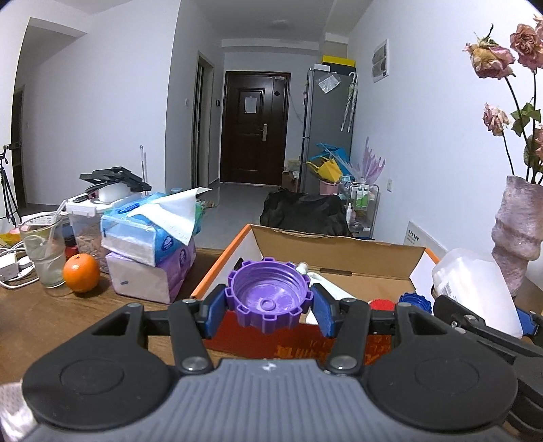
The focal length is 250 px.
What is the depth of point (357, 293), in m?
0.381
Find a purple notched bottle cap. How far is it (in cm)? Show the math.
Position in the image: (268, 294)
Edge pixels: (228, 305), (308, 283)
Apparent size = √((308 − 228)² + (305 − 283)²) = 83 px
Real size ≈ 4.8 cm
Distance from the camera = focal length × real size ÷ apparent size = 250 × 4.8 ÷ 83 = 14.5 cm
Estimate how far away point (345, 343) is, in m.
0.070
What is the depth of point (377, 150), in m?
1.915
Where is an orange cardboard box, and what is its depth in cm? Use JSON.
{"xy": [339, 245], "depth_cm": 42.3}
